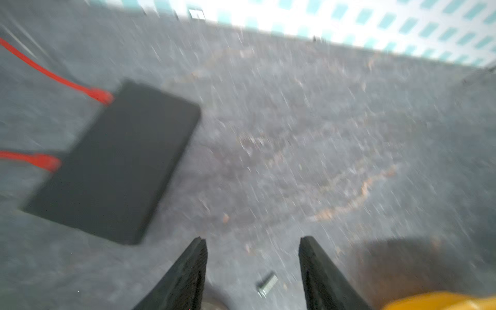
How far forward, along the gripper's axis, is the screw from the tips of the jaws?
~4.0 centimeters
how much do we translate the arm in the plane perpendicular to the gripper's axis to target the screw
1.8 centimeters right / 11.5 centimeters down
